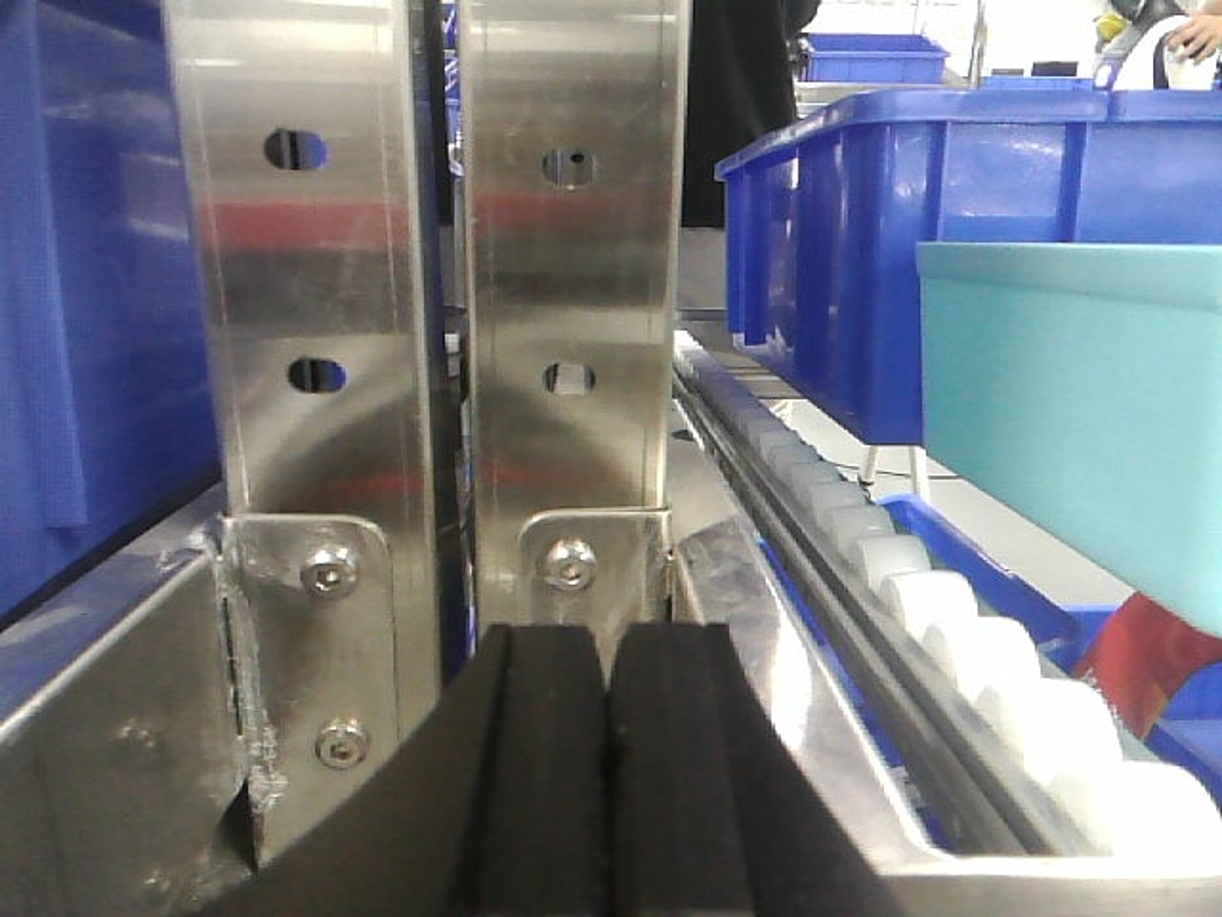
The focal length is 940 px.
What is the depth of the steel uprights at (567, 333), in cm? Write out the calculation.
Actual size: about 4.9 cm
Edges: (468, 333), (671, 333)
Apparent size = 671 - 468 = 203 px
Depth = focal length * actual size / apparent size = 940 * 4.9 / 203 = 22.7 cm
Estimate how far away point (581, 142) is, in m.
0.211
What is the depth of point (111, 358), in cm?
26.8
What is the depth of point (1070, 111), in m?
0.430
